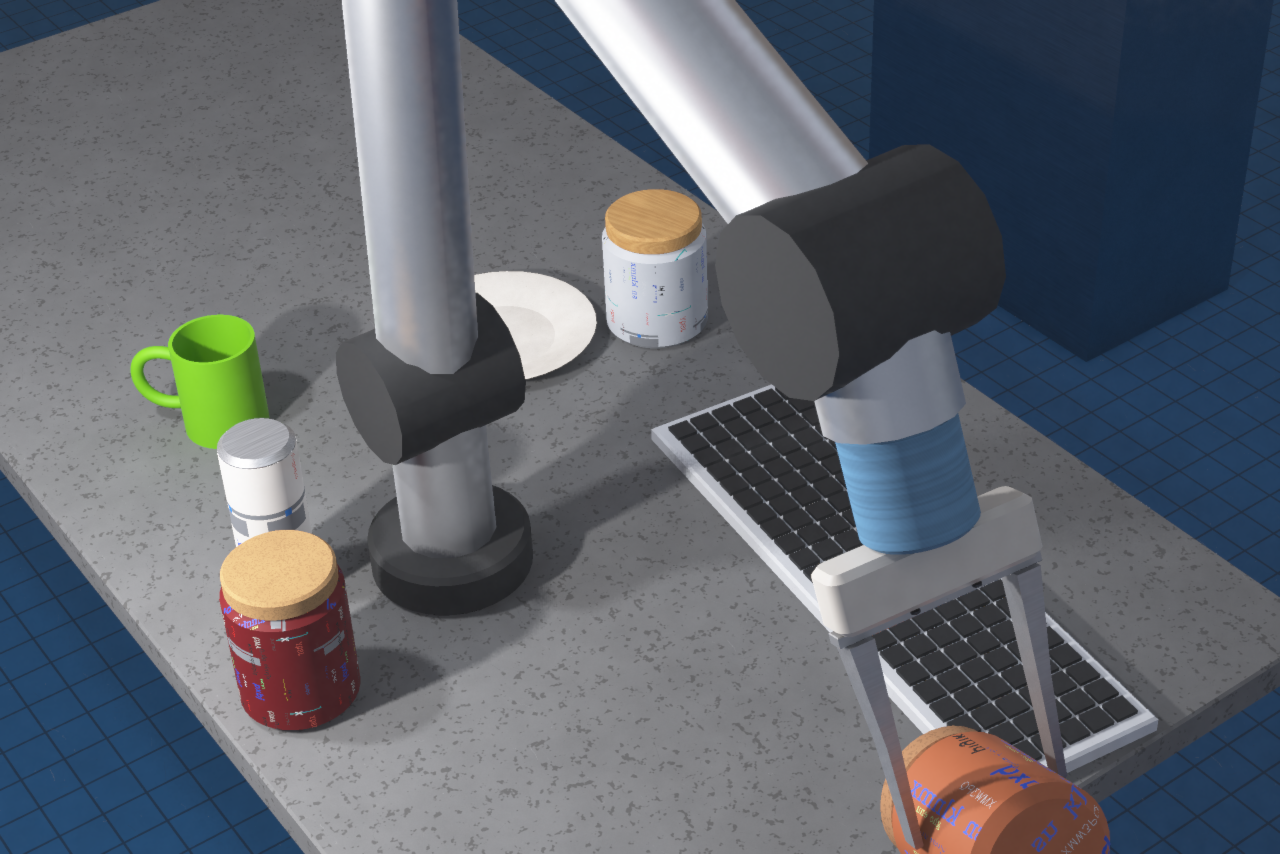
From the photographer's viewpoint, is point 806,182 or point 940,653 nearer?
point 806,182

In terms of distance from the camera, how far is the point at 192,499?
1619 mm

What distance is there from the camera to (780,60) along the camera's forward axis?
991 millimetres

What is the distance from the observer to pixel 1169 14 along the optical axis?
2807 millimetres

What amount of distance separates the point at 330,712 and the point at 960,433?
0.588m

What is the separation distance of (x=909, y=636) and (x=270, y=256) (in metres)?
0.716

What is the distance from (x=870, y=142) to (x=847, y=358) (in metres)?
2.436

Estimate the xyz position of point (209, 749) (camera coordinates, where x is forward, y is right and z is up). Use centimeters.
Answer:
(256.0, -50.8, -38.1)

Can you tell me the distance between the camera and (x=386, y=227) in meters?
1.332

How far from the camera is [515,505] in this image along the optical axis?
154.6 centimetres

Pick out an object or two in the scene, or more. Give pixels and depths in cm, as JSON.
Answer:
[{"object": "jar", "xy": [991, 800], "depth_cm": 101.3}]

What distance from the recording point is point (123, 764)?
2546 millimetres

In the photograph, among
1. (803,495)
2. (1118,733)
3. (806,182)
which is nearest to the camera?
(806,182)

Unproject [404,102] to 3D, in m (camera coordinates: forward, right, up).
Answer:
(1.268, -0.138, 0.190)

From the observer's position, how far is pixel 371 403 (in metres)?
1.423

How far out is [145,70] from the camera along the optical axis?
2.150 metres

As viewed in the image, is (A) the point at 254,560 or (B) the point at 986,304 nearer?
(B) the point at 986,304

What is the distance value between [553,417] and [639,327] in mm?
110
